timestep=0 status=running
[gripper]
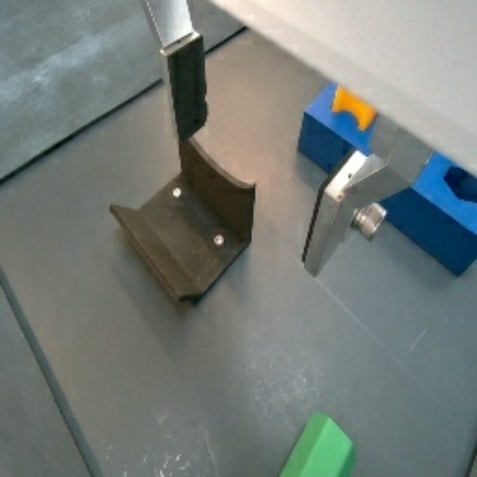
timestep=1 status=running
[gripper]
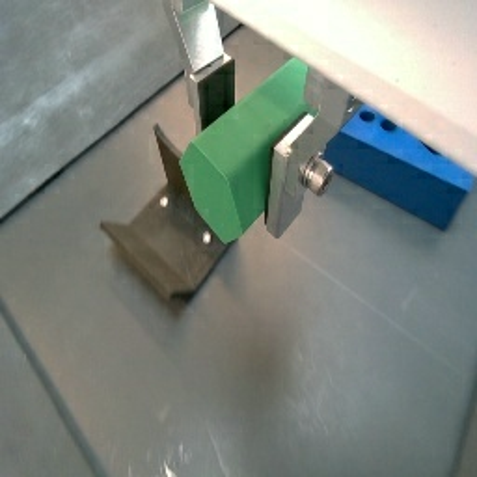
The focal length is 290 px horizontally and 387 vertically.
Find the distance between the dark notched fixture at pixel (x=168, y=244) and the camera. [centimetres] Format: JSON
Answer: {"answer_cm": 34.6}
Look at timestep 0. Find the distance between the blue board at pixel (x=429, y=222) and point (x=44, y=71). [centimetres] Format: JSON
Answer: {"answer_cm": 50.9}
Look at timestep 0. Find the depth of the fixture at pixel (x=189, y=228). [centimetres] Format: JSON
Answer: {"answer_cm": 34.2}
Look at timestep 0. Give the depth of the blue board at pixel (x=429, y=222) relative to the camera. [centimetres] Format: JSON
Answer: {"answer_cm": 32.2}
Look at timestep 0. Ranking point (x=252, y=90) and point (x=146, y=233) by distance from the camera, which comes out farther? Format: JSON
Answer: {"answer": "point (x=252, y=90)"}
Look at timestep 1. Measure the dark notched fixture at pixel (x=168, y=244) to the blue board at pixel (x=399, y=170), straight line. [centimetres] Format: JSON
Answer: {"answer_cm": 27.4}
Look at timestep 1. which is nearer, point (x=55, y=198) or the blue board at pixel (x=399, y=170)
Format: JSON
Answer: {"answer": "blue board at pixel (x=399, y=170)"}
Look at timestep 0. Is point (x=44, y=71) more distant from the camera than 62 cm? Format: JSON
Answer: {"answer": false}
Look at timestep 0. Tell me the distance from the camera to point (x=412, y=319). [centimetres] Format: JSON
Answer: {"answer_cm": 30.4}
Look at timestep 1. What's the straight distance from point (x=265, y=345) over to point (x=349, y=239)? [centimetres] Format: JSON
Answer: {"answer_cm": 13.9}
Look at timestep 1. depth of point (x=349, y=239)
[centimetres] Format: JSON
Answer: {"answer_cm": 33.7}
